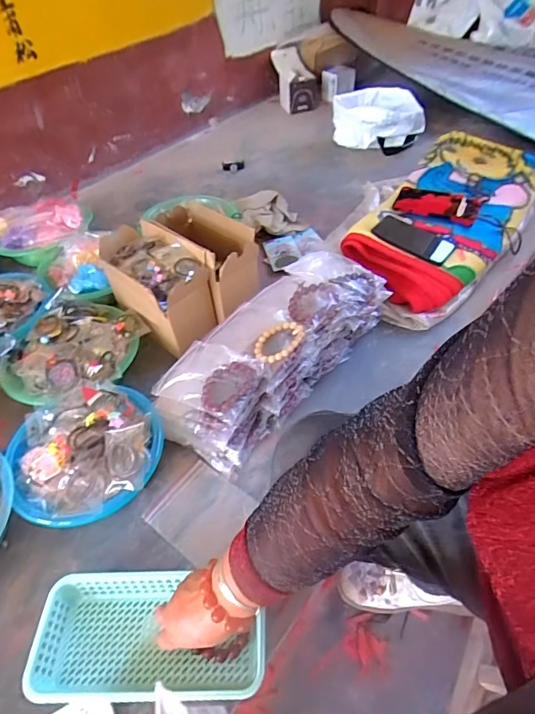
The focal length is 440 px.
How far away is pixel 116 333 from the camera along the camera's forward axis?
0.82 meters

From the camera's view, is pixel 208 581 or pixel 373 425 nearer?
pixel 373 425

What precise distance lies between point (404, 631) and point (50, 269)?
0.98m

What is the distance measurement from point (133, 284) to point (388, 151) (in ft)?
3.41

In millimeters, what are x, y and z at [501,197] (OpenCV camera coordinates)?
(540, -368, 1021)

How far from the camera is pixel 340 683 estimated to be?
26.17 inches

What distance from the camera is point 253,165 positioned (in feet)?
4.58

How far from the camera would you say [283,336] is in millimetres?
702

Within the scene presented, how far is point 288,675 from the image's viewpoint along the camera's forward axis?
2.206 feet

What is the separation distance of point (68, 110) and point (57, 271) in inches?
25.41

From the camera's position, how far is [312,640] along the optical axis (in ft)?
2.29

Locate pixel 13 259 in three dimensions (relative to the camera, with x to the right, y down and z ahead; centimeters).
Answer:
(-60.7, -23.2, 105.9)

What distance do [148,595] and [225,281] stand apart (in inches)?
20.28

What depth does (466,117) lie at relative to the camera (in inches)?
57.52

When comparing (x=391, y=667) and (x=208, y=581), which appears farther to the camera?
(x=391, y=667)

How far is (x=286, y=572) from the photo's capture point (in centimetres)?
40.3

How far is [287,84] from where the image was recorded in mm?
1627

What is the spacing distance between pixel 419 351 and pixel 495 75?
1.29 metres

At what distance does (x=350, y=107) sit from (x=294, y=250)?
24.54 inches

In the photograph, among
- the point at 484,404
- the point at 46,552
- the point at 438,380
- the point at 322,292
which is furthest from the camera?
the point at 322,292

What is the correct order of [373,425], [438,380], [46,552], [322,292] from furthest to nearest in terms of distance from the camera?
[322,292], [46,552], [373,425], [438,380]

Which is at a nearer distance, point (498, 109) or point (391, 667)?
point (391, 667)

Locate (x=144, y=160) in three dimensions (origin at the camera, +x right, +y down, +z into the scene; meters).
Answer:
(-0.411, -0.654, 1.474)
